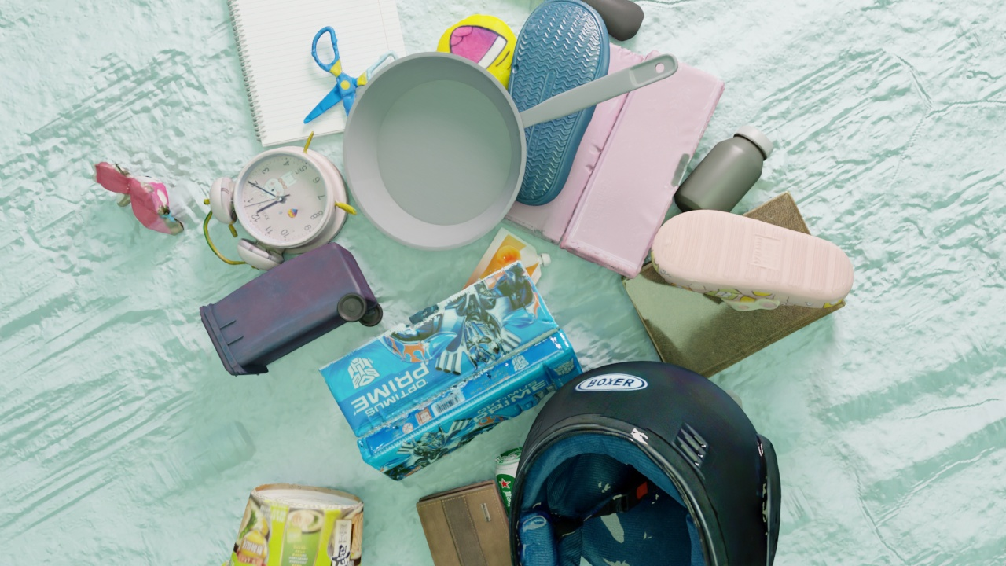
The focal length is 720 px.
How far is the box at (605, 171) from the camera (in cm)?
77.3
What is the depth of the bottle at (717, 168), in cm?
78.0
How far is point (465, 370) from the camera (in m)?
0.717
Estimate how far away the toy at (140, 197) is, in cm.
77.0
